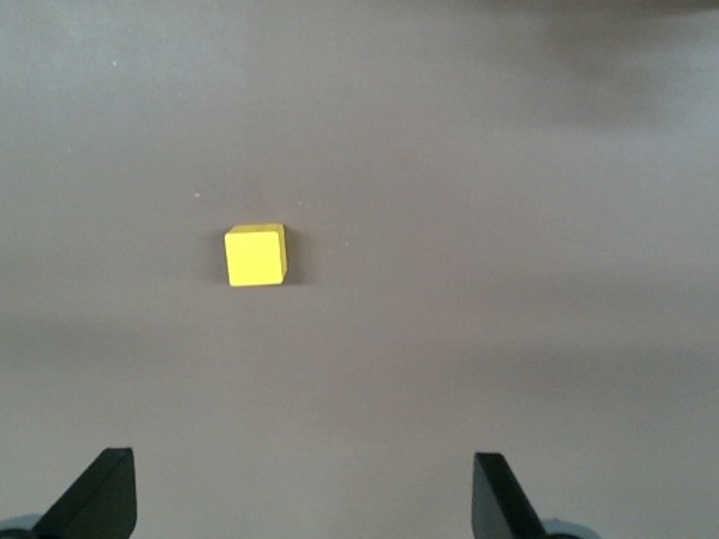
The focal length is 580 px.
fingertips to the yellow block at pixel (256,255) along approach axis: 0.367 m
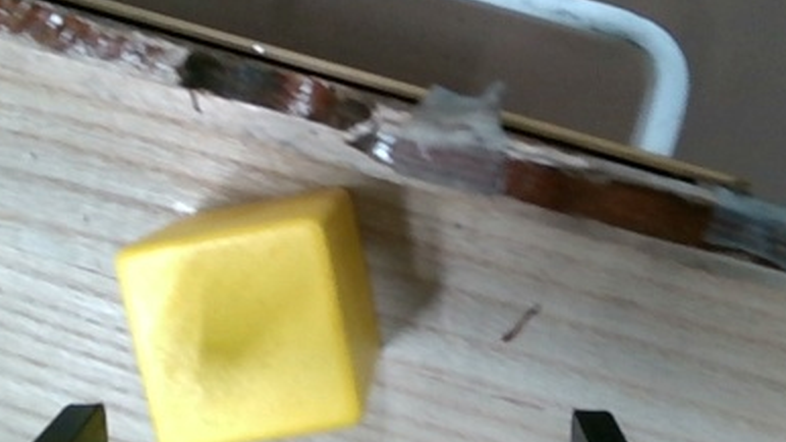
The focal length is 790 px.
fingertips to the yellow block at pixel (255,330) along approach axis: 0.015 m
